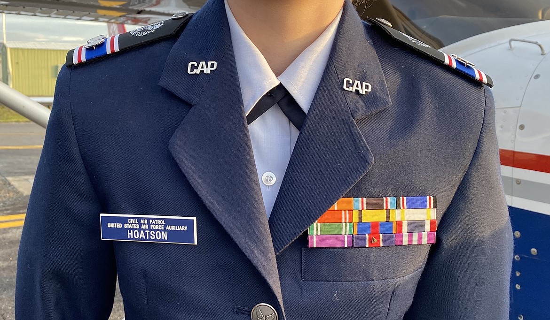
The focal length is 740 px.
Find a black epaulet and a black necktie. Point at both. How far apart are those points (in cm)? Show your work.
Black epaulet: at (127, 39), depth ≈ 64.9 cm
Black necktie: at (282, 103), depth ≈ 59.7 cm
Offset in the image plane ≈ 14.9 cm
Depth offset = 64.9 − 59.7 = 5.2 cm
Distance = √(offset in the image plane² + depth offset²) = √(14.9² + 5.2²) = 15.8 cm
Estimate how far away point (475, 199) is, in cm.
61.0
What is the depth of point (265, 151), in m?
0.60
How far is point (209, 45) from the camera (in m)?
0.61
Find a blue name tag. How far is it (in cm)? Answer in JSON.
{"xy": [149, 228], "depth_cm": 59.0}
